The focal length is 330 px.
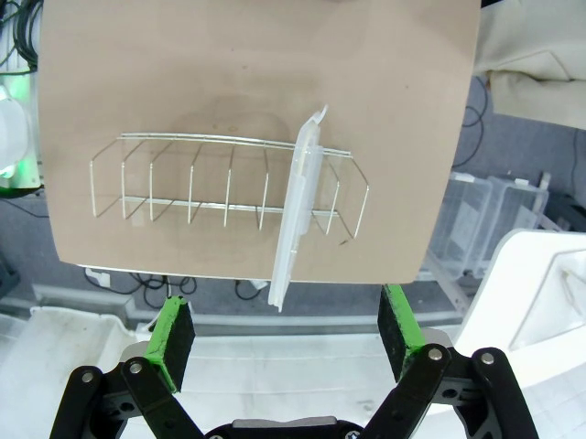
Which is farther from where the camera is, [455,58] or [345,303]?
[345,303]

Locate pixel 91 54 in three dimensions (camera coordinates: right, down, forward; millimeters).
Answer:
(-265, -221, 331)

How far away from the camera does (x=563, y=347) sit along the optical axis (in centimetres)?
81.3

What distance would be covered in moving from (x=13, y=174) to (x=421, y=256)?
79.8 cm

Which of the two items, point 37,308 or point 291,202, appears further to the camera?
point 37,308

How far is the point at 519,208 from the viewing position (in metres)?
1.553

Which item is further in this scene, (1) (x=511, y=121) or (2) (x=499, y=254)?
(1) (x=511, y=121)

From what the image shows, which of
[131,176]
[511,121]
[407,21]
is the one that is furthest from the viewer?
[511,121]

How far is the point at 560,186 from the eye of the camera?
155.9 cm

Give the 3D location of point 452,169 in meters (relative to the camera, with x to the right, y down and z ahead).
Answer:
(0.740, -0.264, 1.446)

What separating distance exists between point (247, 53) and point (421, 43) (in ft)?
0.745

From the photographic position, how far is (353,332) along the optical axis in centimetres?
178.3

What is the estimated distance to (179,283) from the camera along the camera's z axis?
161.2 cm

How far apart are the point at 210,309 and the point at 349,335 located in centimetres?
77.3

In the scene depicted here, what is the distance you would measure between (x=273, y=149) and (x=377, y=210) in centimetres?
17.4

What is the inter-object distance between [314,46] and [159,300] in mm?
1553

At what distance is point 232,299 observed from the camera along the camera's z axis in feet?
5.531

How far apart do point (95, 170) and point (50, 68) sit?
0.165 metres

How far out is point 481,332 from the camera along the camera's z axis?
25.81 inches

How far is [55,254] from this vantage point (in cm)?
143.1

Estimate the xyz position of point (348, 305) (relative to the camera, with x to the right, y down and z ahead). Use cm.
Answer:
(28.2, 43.6, 176.5)

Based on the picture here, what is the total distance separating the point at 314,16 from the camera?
350 mm

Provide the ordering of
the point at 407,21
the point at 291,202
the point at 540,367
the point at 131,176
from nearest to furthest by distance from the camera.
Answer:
1. the point at 291,202
2. the point at 407,21
3. the point at 131,176
4. the point at 540,367
